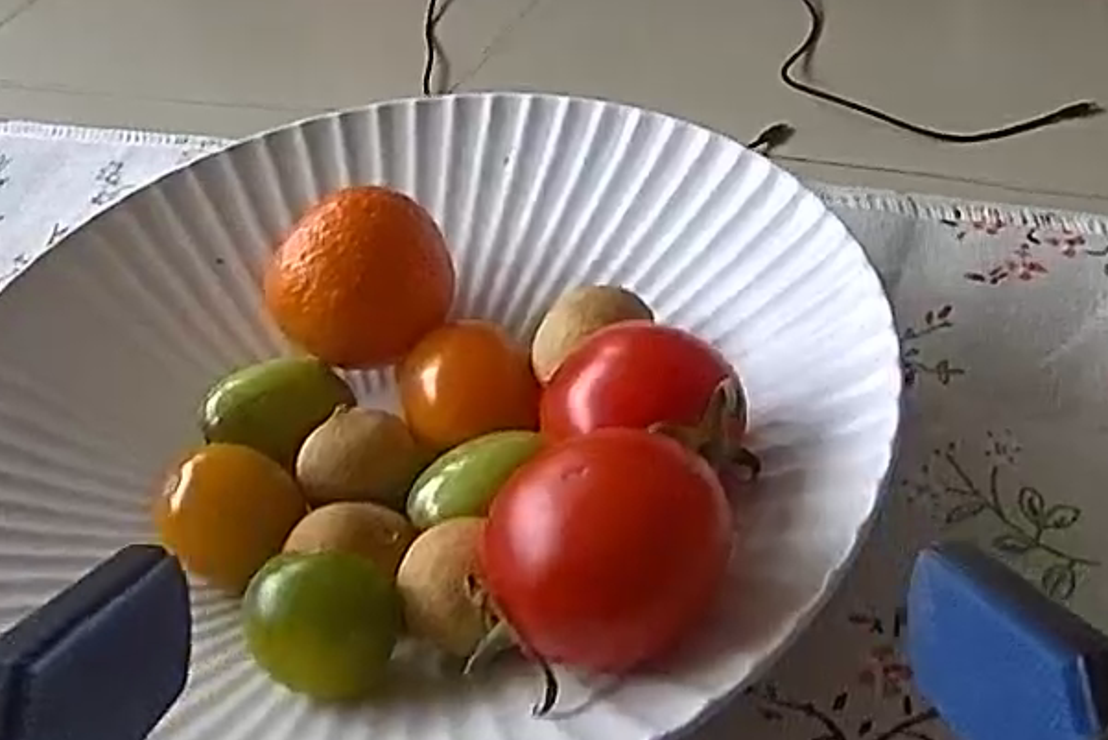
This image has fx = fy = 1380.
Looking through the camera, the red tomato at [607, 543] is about 8 inches away.
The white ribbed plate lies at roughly 11 inches from the camera.
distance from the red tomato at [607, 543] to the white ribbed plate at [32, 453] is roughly 6 inches
